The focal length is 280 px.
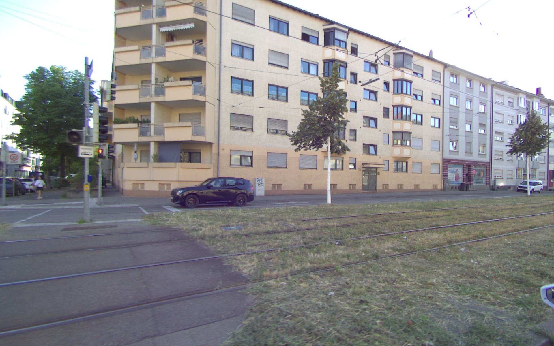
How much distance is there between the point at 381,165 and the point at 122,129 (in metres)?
24.8

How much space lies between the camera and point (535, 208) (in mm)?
13631

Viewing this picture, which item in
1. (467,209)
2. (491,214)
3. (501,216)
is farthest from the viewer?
(467,209)

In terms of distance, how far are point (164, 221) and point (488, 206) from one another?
1550 cm

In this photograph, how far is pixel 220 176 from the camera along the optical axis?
21760 millimetres

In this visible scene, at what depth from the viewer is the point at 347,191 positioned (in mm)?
27219

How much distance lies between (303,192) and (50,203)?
17.8m

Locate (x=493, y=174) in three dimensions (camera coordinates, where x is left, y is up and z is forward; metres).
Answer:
(-32.83, 0.04, 43.54)

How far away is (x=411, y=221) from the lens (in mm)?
9052

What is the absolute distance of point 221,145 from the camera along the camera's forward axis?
21774mm

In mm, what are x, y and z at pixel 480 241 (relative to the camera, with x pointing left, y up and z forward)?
(-4564, -1440, 6442)

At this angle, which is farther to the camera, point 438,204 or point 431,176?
point 431,176

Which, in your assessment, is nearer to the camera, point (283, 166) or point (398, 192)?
point (283, 166)

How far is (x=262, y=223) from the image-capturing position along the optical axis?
331 inches

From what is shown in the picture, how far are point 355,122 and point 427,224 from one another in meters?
21.4

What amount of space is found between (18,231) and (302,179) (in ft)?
67.8

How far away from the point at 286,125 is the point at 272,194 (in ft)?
20.1

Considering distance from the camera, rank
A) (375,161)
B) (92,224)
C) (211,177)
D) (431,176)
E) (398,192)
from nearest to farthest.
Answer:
1. (92,224)
2. (211,177)
3. (398,192)
4. (375,161)
5. (431,176)

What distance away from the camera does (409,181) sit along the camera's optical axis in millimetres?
33225

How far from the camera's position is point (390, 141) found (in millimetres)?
31477

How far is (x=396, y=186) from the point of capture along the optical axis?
32.2 metres

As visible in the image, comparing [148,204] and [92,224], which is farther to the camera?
[148,204]

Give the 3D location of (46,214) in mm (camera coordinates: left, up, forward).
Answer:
(8799, -1427, 10748)
